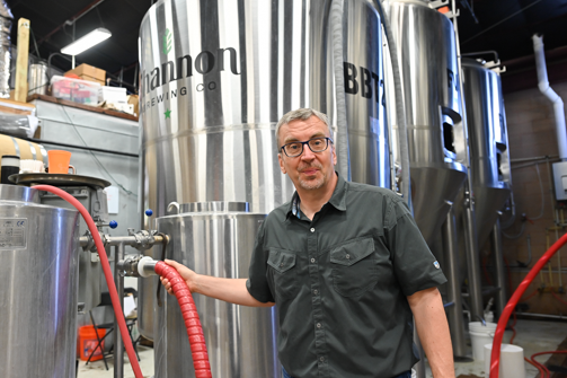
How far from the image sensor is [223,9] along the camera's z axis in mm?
2698

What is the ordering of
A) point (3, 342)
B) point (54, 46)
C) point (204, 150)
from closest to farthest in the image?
point (3, 342) < point (204, 150) < point (54, 46)

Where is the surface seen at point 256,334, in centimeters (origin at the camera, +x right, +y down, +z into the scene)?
(-12, 64, 193)

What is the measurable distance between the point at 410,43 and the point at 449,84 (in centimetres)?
60

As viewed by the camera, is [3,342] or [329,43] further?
[329,43]

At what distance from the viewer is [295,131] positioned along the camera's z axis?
149cm

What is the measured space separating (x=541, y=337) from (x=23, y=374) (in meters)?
6.19

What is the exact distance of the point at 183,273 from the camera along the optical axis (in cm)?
174

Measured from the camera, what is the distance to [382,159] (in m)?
3.12

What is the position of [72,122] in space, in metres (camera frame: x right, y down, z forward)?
(-2.74, -0.86, 5.57)

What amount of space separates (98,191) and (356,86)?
6.11ft

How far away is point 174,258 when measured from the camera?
1.95 metres

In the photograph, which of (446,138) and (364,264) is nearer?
(364,264)

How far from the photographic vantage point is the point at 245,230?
6.40ft

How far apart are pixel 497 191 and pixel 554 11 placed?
113 inches

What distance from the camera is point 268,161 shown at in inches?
103

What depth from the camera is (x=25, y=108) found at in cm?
489

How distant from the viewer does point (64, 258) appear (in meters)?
1.37

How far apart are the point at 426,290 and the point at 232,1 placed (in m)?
2.12

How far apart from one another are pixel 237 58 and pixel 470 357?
3974 mm

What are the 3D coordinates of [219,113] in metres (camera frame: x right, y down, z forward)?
(-0.39, -0.46, 2.65)

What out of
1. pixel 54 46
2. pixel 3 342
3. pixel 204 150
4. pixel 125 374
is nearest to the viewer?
pixel 3 342

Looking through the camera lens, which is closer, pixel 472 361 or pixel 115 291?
pixel 115 291
